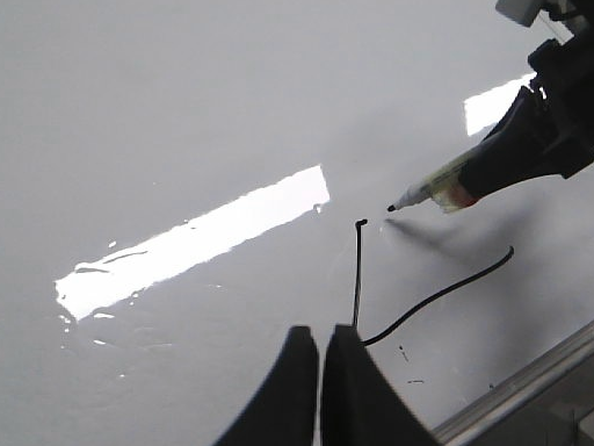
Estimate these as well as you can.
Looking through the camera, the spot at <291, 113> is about 485 millimetres away.
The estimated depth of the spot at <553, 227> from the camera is 487 millimetres.
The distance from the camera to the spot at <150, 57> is 476 millimetres.
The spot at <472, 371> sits 404 millimetres from the camera.
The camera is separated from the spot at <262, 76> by 497 millimetres.
